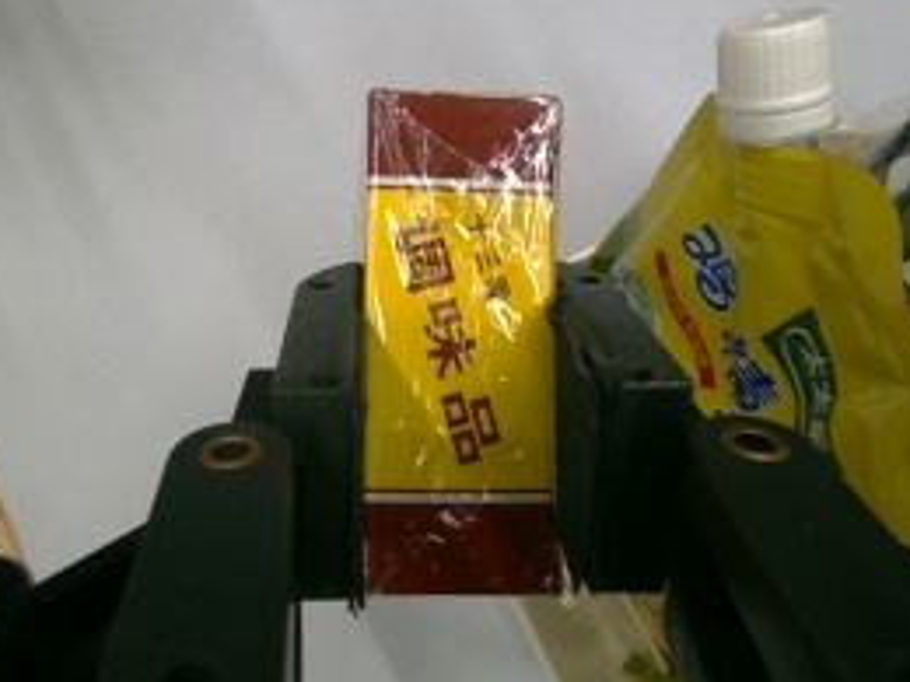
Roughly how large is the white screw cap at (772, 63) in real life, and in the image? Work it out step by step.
True size ≈ 2.3 cm
Opposite edges: (769, 15), (779, 140)
Size in pixels = √((779 − 769)² + (140 − 15)²) = 125 px
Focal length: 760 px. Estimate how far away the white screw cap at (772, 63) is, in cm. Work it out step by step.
Distance from the camera = focal length × true size / size in pixels = 760 × 2.3 / 125 = 14.0 cm
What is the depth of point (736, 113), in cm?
14.8
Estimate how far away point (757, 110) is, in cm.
14.4
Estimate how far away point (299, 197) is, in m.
0.344
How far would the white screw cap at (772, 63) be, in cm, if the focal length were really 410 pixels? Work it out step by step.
Distance from the camera = focal length × true size / size in pixels = 410 × 2.3 / 125 = 7.5 cm
